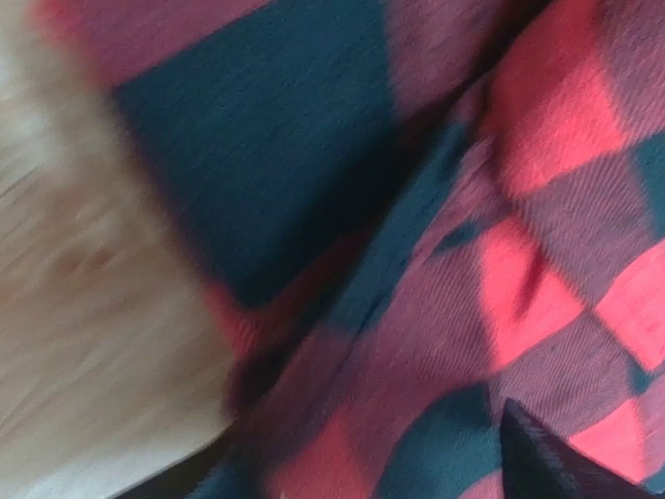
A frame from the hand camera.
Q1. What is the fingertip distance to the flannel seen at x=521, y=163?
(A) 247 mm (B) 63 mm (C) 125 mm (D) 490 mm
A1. B

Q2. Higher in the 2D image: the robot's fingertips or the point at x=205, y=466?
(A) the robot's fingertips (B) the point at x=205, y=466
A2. A

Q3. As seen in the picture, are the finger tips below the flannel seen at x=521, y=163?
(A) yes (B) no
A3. A

